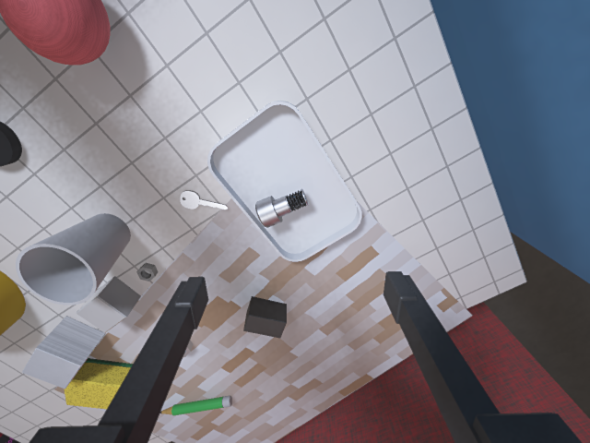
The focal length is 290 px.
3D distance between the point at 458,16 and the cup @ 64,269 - 49.9 centimeters
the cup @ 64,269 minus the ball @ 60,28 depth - 9.5 centimeters
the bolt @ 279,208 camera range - 30.2 centimeters
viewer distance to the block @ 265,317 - 35.8 centimeters
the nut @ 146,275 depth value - 36.1 centimeters
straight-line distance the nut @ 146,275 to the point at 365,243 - 27.8 centimeters
